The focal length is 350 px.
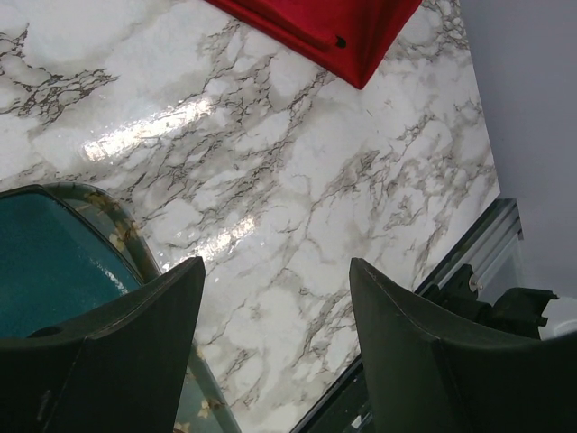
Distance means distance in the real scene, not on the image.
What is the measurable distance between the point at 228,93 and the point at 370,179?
0.207m

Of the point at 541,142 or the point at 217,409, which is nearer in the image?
the point at 217,409

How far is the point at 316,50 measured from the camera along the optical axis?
371 millimetres

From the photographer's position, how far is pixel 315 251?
39.0 cm

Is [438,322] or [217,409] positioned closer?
[438,322]

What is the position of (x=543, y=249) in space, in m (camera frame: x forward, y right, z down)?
(0.693, 0.501, 0.057)

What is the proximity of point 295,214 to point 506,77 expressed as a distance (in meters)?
0.478

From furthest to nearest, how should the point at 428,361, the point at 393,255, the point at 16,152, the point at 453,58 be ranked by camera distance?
the point at 453,58
the point at 393,255
the point at 16,152
the point at 428,361

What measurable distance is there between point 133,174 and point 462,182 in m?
0.510

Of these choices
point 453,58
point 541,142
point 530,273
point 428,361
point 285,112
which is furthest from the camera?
point 530,273

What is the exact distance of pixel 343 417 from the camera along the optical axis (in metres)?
0.426

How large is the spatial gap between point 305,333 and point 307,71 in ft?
0.927

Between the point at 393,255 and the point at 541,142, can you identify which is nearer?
the point at 393,255

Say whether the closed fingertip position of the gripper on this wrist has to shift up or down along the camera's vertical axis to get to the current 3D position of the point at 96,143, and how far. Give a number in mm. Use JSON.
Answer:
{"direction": "up", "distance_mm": 75}

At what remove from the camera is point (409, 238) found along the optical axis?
0.496 metres

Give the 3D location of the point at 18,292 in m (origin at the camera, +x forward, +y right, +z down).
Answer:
(0.213, -0.166, 0.044)

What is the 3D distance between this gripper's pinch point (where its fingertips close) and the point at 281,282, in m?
0.220

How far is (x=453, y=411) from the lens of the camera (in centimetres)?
6.1

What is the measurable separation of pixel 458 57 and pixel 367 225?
0.344 m

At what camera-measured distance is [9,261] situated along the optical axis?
0.684ft

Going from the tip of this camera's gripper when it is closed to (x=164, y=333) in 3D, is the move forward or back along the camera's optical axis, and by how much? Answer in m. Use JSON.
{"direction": "back", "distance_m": 0.047}

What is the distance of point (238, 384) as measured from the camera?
0.337 meters

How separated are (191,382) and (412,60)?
0.480 metres

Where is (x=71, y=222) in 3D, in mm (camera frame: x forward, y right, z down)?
(227, -143, 1)

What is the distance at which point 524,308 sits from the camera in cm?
43.7

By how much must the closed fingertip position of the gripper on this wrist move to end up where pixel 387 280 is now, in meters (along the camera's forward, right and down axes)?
(-0.035, 0.037, 0.000)

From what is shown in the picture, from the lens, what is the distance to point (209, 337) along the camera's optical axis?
1.042 ft
